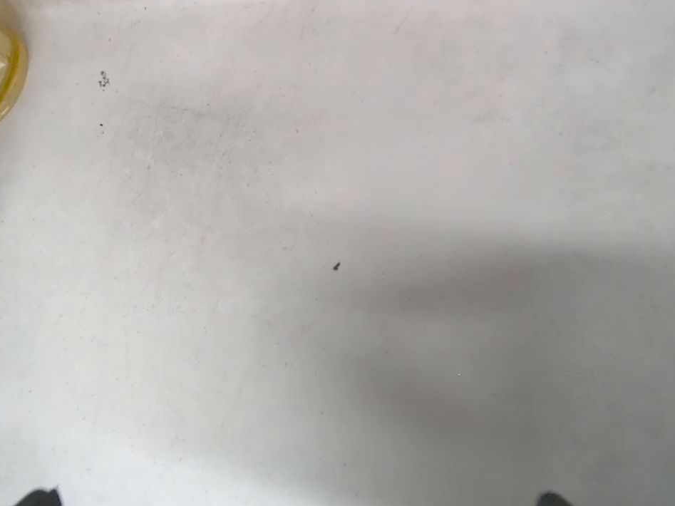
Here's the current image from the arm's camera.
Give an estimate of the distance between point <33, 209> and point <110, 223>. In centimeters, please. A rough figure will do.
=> 4 cm.
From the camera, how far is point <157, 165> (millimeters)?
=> 198 mm.
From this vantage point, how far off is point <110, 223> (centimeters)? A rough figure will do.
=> 20 cm.
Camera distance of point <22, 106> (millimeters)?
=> 222 mm.
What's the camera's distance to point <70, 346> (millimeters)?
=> 192 mm.
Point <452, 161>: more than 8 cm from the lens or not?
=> Yes.
